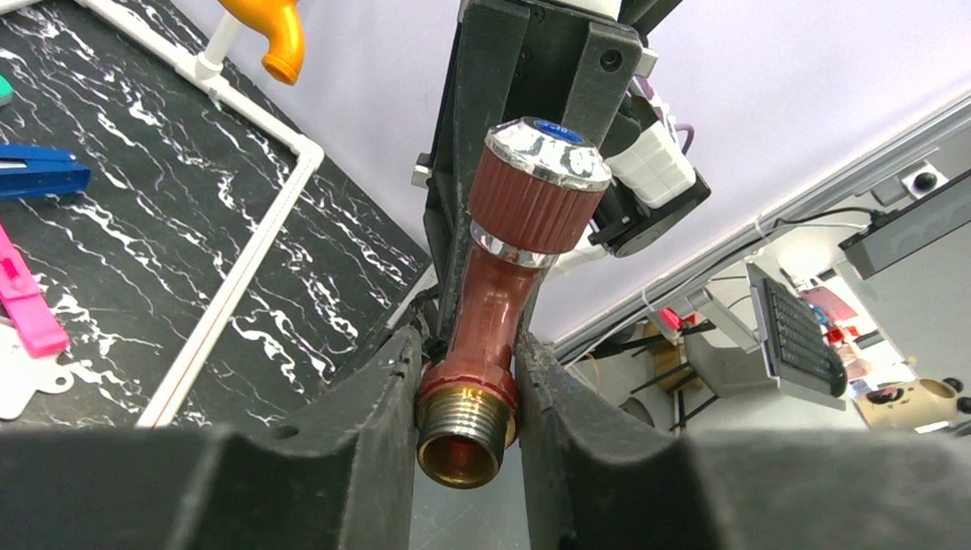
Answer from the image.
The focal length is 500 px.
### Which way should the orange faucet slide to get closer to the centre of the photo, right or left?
right

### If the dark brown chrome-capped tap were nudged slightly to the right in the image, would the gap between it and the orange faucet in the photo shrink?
no

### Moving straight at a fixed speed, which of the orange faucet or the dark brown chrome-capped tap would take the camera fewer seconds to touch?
the dark brown chrome-capped tap

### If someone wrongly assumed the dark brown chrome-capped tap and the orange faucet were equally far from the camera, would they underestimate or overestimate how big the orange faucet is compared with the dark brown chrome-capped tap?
underestimate

